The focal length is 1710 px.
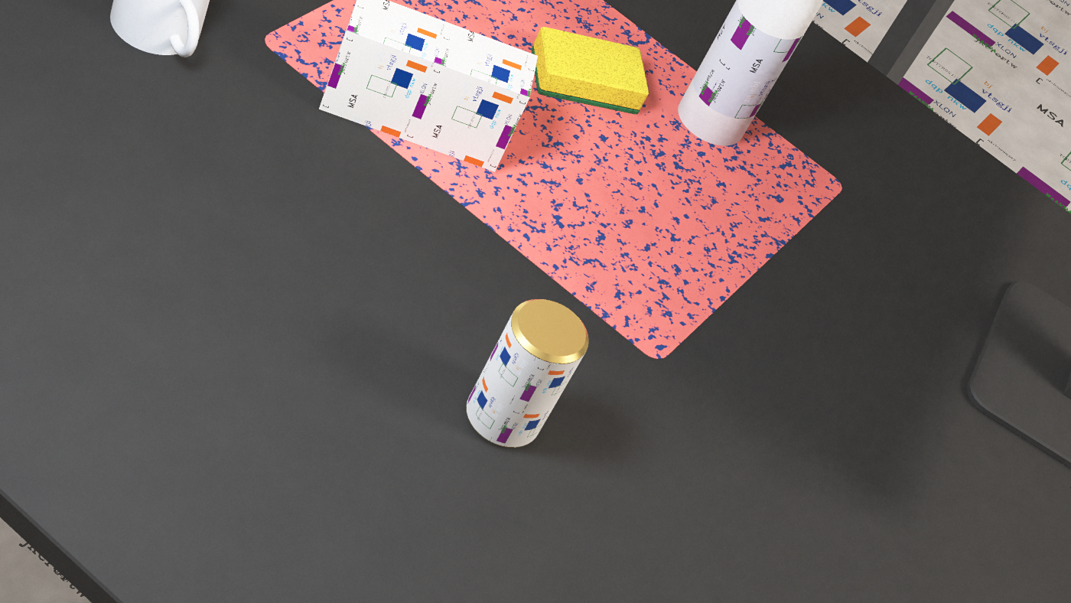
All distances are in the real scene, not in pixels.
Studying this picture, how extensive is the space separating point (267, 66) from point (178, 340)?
14.27 inches

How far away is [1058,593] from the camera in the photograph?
1543 mm

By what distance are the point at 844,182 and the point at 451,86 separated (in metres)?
0.49

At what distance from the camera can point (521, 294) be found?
155.4 centimetres

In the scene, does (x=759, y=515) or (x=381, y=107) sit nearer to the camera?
(x=759, y=515)

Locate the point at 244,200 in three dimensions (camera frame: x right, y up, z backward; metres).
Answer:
(-0.257, 0.089, -1.510)

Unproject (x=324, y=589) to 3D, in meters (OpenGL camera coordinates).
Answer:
(-0.157, -0.215, -1.277)

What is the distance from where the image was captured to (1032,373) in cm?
172.0

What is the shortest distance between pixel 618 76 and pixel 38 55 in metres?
0.58

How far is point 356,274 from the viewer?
1.50m

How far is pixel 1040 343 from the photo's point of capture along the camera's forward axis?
5.762 feet

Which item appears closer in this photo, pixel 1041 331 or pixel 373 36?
pixel 373 36

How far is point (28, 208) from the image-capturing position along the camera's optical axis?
1.42m

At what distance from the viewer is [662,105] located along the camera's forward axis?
1.81 meters

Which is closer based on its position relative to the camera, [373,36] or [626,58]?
[373,36]

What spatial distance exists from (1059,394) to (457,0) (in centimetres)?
73.8

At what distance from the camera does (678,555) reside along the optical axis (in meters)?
1.42
